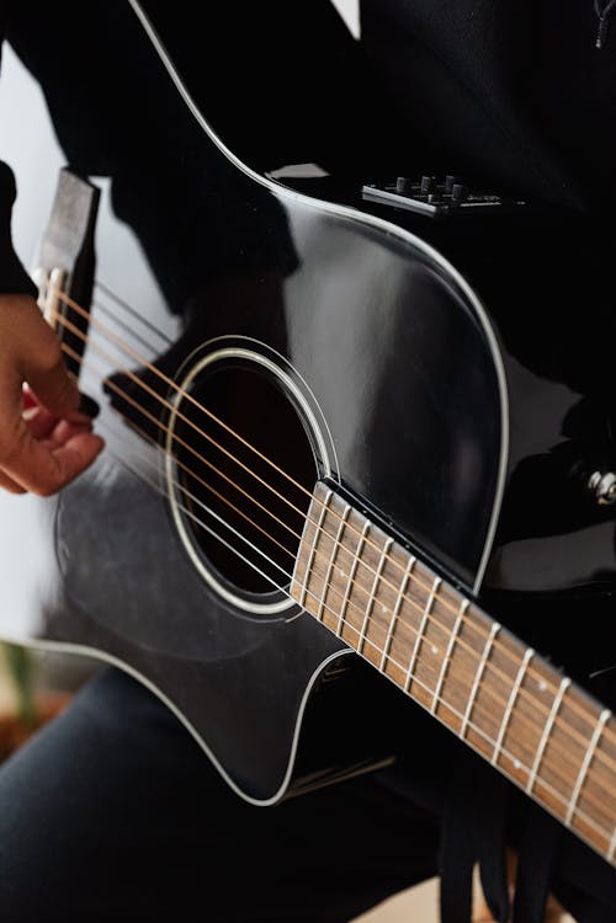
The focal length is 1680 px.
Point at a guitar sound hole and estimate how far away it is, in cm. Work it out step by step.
Pixel: (243, 478)
Endpoints: (233, 367), (255, 596)
Size in pixels = sqrt((255 - 233)^2 + (596 - 367)^2) = 230 px
Actual size ≈ 9.9 cm
Distance from the camera = focal length * actual size / size in pixels = 1680 * 9.9 / 230 = 72.3 cm
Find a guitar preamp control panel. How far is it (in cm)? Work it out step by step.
Pixel: (439, 196)
Endpoints: (361, 190), (526, 204)
Size in pixels = sqrt((526 - 361)^2 + (204 - 190)^2) = 166 px
Actual size ≈ 6.3 cm
Distance from the camera = focal length * actual size / size in pixels = 1680 * 6.3 / 166 = 63.8 cm
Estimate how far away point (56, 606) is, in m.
0.815
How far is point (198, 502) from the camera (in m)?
0.721
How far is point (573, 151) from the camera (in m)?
0.660
